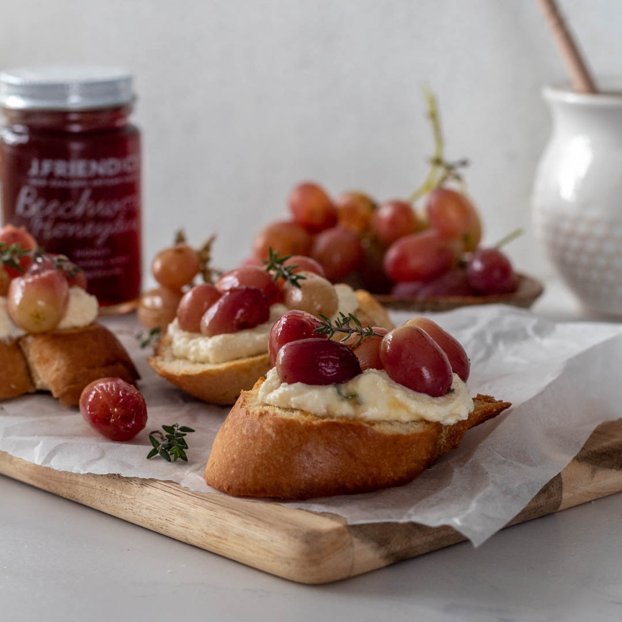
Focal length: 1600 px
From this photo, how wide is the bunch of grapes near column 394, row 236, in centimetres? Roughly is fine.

About 11 centimetres

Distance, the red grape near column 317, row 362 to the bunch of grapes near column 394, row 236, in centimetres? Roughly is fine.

About 28 centimetres

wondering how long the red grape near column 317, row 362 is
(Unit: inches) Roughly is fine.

About 1 inch

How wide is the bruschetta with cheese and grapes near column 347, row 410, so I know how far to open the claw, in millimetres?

About 55 millimetres

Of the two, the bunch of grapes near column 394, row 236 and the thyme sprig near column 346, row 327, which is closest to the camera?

The thyme sprig

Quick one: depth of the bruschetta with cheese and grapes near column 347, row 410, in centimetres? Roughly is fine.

About 48 centimetres

